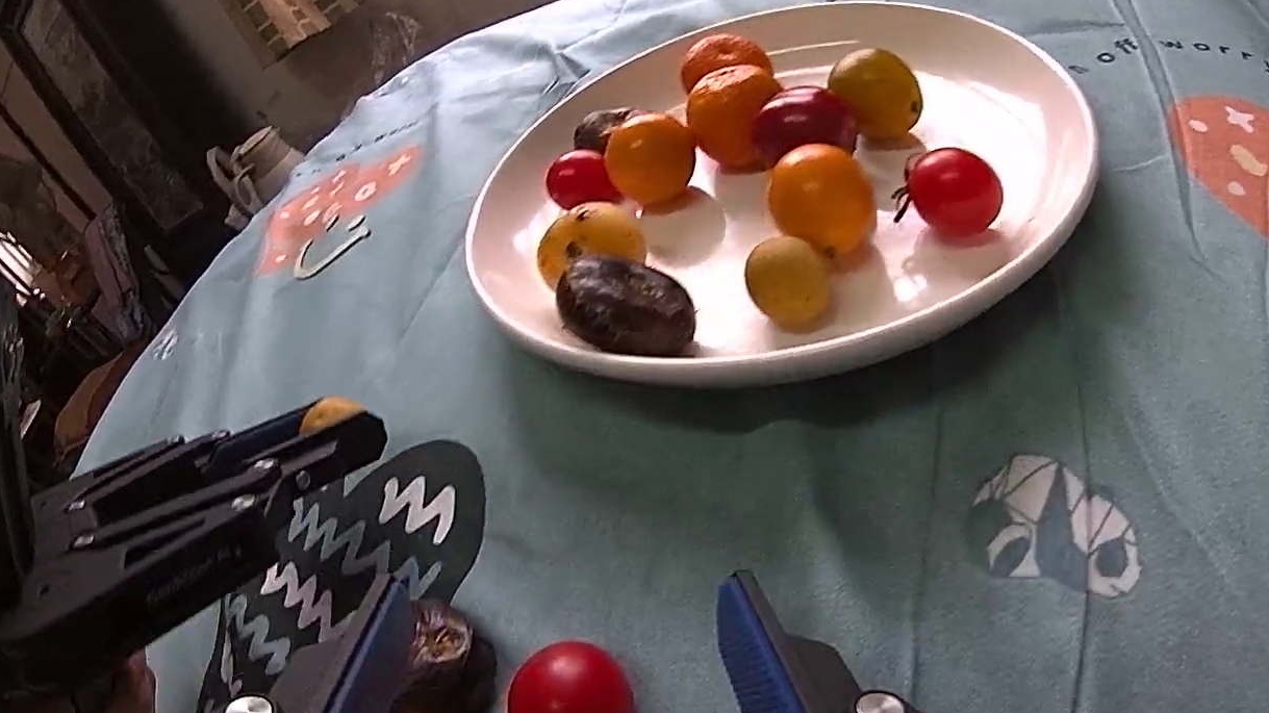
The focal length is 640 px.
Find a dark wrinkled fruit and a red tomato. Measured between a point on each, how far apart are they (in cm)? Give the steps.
Dark wrinkled fruit: at (619, 305), depth ≈ 17.9 cm
Red tomato: at (567, 695), depth ≈ 13.2 cm
Offset in the image plane ≈ 9.4 cm
Depth offset = 17.9 - 13.2 = 4.7 cm
Straight-line distance = √(offset in the image plane² + depth offset²) = √(9.4² + 4.7²) = 10.5 cm
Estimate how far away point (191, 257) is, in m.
1.67
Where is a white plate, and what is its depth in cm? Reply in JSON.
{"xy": [995, 98], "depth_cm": 19.2}
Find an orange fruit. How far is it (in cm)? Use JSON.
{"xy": [822, 202], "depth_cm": 17.8}
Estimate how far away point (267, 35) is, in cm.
95.1
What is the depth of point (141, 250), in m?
1.65
